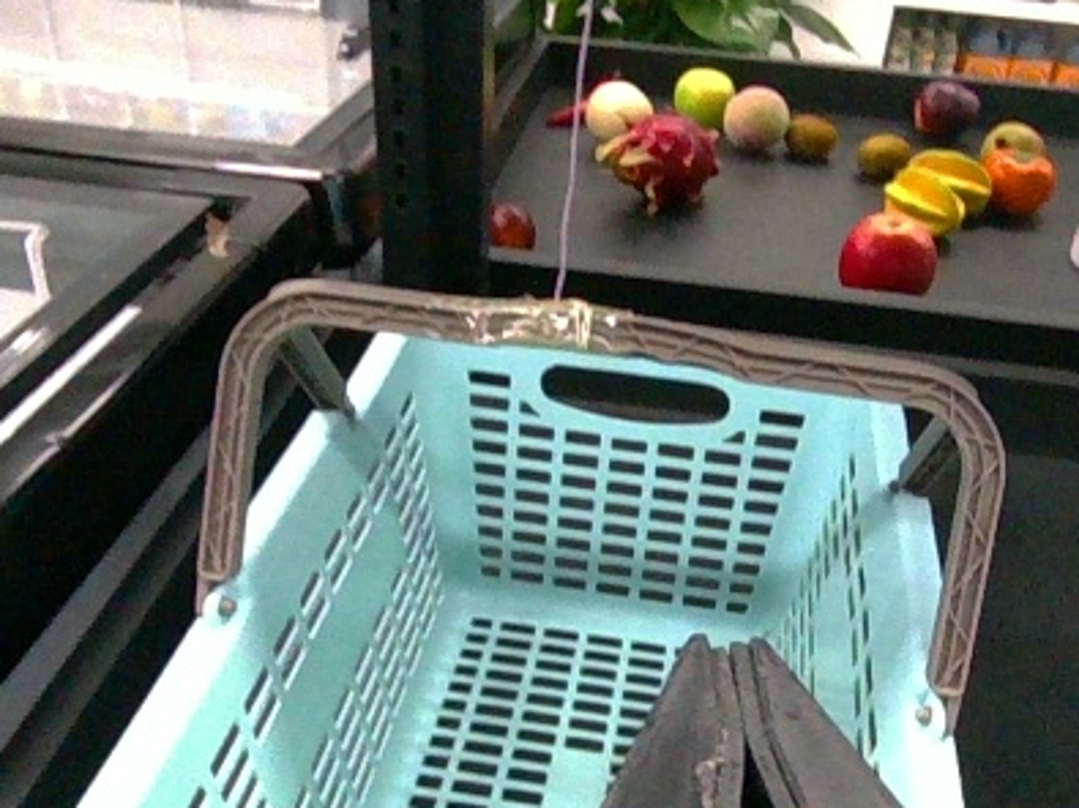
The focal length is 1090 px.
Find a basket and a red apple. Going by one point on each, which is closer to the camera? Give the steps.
Basket: pixel (342, 806), depth: about 53.4 cm
Red apple: pixel (889, 249), depth: about 108.4 cm
Comparison: 53.4 < 108.4
Closer: basket
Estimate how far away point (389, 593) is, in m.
0.593
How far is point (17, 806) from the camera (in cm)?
49.0
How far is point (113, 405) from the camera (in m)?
0.614
